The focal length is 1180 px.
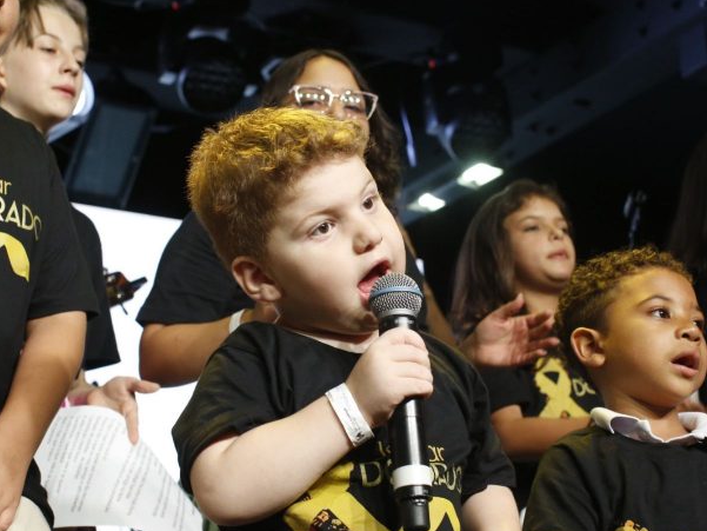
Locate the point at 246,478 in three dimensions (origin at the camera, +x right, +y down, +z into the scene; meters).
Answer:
(-0.13, 0.25, 1.41)

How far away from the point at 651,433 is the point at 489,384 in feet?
2.05

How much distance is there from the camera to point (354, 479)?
1.50 metres

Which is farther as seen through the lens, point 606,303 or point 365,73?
point 365,73

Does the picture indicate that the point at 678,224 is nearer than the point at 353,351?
No

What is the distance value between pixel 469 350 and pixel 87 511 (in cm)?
91

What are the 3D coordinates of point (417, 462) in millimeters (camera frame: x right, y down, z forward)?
(70, 216, 1298)

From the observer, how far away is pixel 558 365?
271 cm

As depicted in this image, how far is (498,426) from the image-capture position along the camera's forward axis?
251 centimetres

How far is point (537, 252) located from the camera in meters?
3.04

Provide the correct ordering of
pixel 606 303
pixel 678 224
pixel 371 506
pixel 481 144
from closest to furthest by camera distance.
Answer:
1. pixel 371 506
2. pixel 606 303
3. pixel 678 224
4. pixel 481 144

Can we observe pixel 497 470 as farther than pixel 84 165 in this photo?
No

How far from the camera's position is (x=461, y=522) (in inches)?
63.7

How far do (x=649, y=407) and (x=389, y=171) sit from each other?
0.77 meters

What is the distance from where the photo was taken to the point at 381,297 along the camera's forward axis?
143 centimetres

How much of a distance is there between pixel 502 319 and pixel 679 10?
8.09ft

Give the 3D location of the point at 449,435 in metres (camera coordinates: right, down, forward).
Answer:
(0.13, 0.23, 1.60)

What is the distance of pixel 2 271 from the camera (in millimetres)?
1758

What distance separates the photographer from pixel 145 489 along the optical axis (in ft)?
6.54

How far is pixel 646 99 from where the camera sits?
5.04 meters

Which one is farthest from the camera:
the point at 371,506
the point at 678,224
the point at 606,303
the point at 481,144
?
the point at 481,144

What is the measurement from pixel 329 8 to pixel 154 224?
1.49 meters

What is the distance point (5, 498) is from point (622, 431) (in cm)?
102
